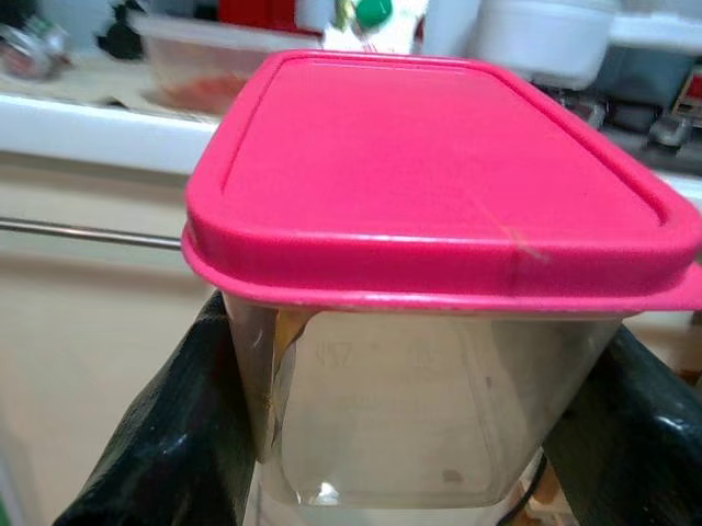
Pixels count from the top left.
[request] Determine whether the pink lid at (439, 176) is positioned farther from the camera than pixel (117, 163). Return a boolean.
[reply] false
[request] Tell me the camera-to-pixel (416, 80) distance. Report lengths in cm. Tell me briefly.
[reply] It's about 11 cm away.
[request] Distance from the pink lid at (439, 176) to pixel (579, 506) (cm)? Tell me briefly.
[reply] roughly 6 cm
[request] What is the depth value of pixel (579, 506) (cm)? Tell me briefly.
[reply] Roughly 7 cm.
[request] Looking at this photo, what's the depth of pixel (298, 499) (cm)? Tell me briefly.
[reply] It's 10 cm away.
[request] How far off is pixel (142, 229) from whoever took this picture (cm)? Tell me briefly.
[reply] 34 cm or so.
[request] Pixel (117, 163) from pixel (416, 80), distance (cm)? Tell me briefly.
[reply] It's about 27 cm.
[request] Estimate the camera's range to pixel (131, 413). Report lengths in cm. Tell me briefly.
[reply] Depth: 6 cm.
